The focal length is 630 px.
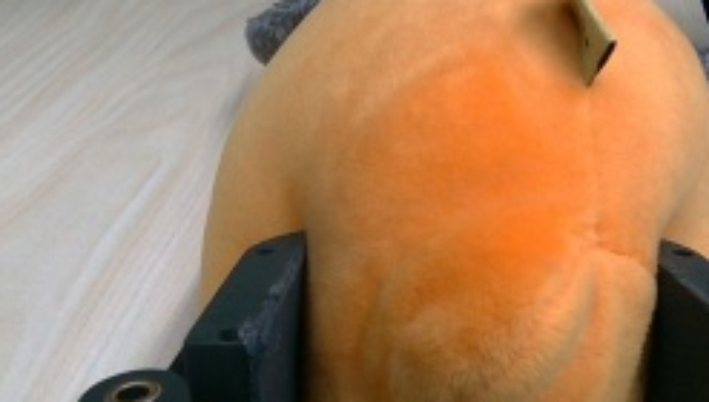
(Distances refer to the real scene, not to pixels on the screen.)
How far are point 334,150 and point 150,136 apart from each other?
168 millimetres

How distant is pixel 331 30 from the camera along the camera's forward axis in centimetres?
10.2

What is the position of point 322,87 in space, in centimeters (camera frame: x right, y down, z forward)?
(-0.5, -1.7, 9.6)

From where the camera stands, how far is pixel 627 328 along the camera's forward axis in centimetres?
7.9

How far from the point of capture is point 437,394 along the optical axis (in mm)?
73

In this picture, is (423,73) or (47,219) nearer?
(423,73)

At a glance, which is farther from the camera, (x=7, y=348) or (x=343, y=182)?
(x=7, y=348)

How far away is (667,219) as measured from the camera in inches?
3.49

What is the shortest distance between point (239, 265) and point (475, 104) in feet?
0.126

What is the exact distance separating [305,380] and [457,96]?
44mm

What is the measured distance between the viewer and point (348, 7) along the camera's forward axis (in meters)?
0.103

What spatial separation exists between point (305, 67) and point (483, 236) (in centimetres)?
4.3

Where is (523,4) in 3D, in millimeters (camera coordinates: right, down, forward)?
(25, -29, 90)

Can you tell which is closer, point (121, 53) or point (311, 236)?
point (311, 236)

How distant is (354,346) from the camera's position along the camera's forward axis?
8.2cm

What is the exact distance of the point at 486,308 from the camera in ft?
0.240

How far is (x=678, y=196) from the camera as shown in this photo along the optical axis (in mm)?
91

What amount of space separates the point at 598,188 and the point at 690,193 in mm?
24

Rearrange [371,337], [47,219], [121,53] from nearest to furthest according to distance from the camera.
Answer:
[371,337] < [47,219] < [121,53]

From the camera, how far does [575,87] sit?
8.5 centimetres

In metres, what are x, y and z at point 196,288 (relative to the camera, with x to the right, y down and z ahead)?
(-0.047, 0.027, 0.192)

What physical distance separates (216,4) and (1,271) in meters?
0.173

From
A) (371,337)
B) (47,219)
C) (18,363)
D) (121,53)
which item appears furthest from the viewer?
(121,53)
